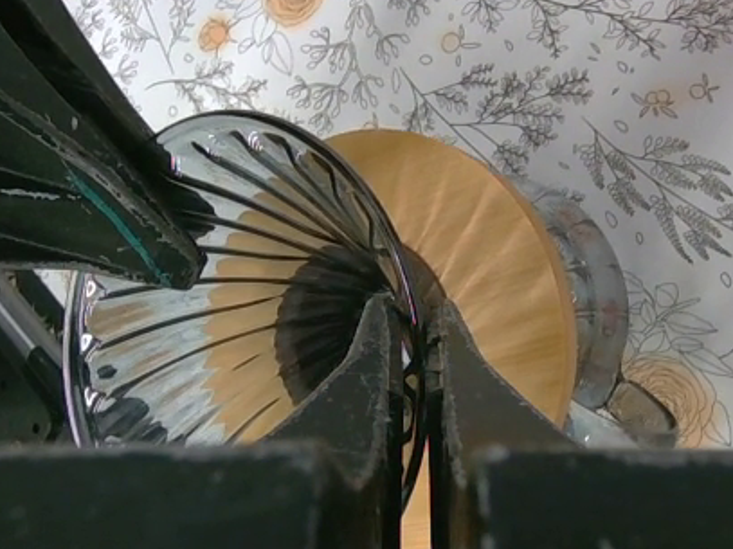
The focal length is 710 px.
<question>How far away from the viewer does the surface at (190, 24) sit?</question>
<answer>0.392 m</answer>
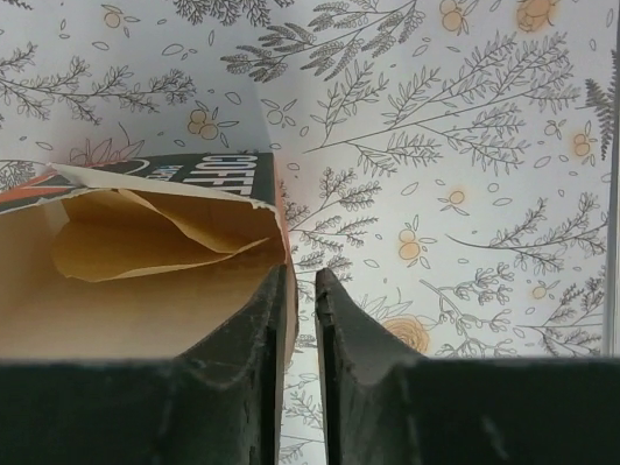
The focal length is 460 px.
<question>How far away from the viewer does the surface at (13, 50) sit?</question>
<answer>0.228 m</answer>
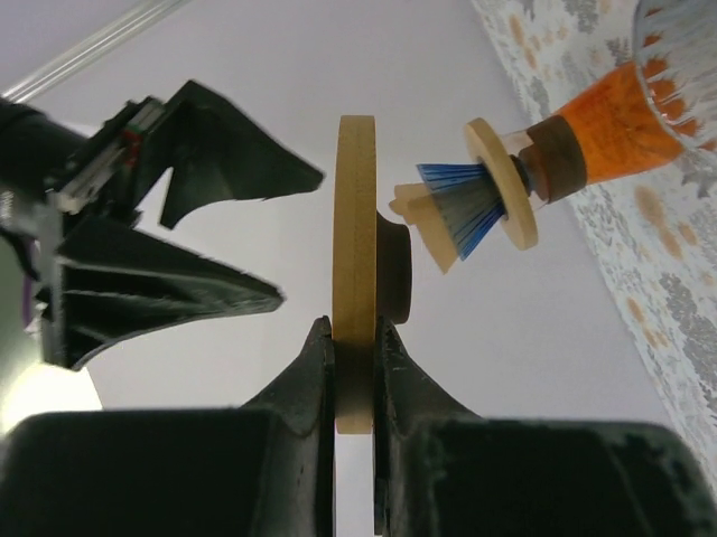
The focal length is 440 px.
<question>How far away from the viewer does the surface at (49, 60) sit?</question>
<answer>0.821 m</answer>
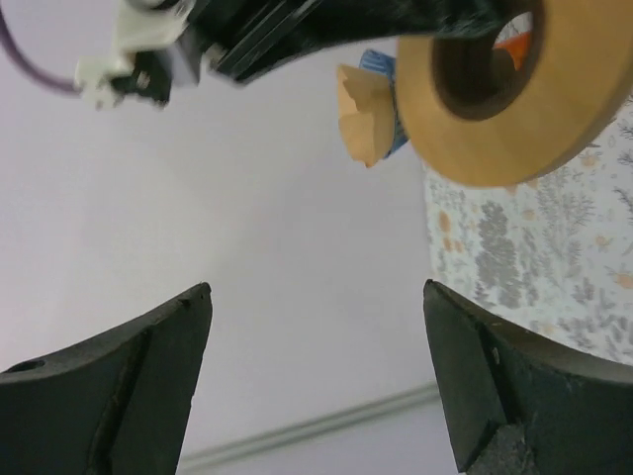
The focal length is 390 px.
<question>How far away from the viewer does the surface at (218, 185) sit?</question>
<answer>0.656 m</answer>
